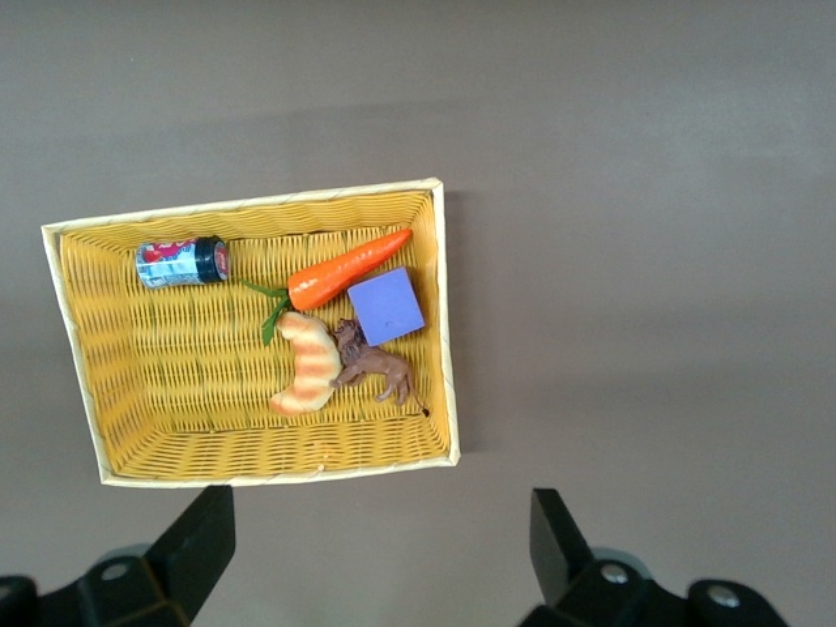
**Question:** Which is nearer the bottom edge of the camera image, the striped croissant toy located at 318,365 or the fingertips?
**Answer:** The fingertips

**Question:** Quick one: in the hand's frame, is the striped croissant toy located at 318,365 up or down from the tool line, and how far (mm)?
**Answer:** Down 35 millimeters

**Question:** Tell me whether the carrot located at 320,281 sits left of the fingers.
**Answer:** Yes

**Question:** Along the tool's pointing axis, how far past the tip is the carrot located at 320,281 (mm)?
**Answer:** 364 millimeters

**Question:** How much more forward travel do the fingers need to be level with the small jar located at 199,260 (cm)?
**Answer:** 35.0 centimeters

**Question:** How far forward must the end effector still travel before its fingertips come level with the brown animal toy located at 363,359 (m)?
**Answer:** 0.370 meters

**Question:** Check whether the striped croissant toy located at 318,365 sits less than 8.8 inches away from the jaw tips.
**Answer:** No

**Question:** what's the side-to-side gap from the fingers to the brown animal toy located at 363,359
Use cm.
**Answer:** Left 4.6 centimeters

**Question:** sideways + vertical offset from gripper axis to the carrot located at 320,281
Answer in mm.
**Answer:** Left 89 millimeters, up 53 millimeters

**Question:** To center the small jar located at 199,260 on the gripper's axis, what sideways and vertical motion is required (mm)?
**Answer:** Left 207 millimeters, up 75 millimeters

